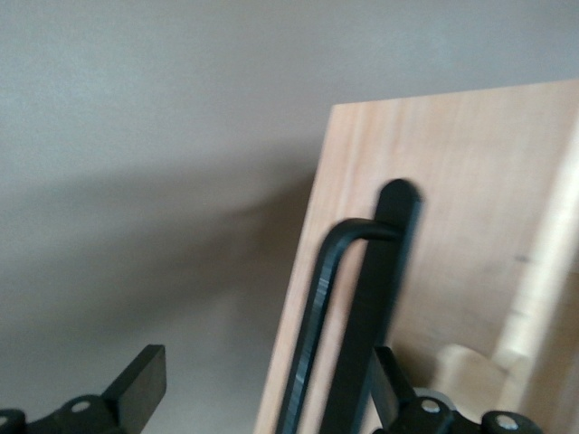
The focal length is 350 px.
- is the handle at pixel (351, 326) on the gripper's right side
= yes
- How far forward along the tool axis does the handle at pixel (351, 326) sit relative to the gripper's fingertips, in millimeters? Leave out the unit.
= 14
